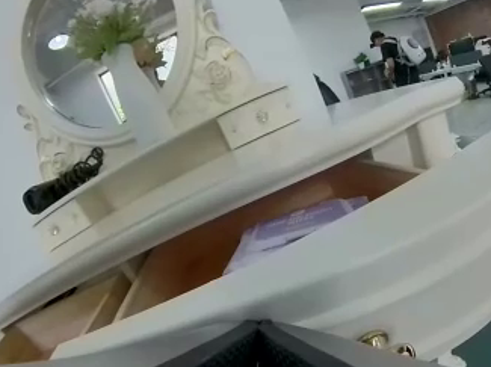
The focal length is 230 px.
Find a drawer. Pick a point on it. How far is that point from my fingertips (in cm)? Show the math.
Where the fingertips would meet: at (243, 313), depth ≈ 10.7 cm
Drawer: at (266, 114), depth ≈ 45.8 cm
Forward = object depth - fingertip depth = 45.8 - 10.7 = 35.1 cm
Right of the fingertips ≈ 2.6 cm
Down from the fingertips ≈ -24.7 cm
Distance = √(forward² + right² + down²) = √(35.1² + 2.6² + (-24.7)²) = 43.0 cm
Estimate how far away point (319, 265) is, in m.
0.107
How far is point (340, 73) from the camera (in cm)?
335.7
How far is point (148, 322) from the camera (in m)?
0.112
